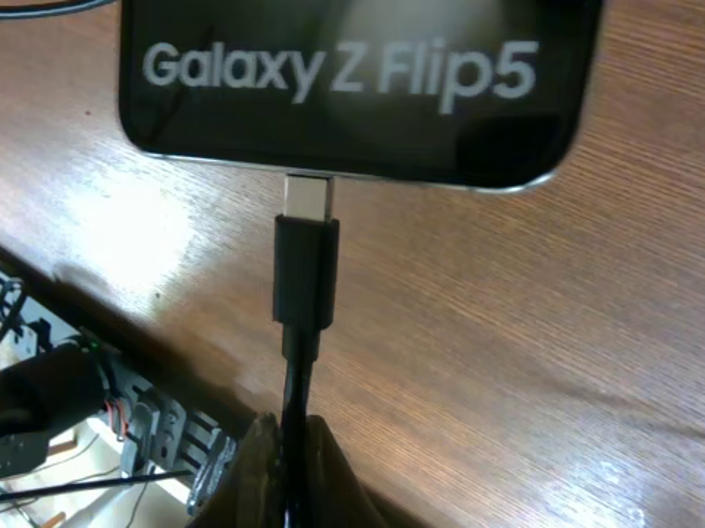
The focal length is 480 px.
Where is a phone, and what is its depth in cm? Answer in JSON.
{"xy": [407, 90], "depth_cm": 6.3}
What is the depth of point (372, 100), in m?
0.065
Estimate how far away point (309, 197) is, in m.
0.083
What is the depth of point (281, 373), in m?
0.338
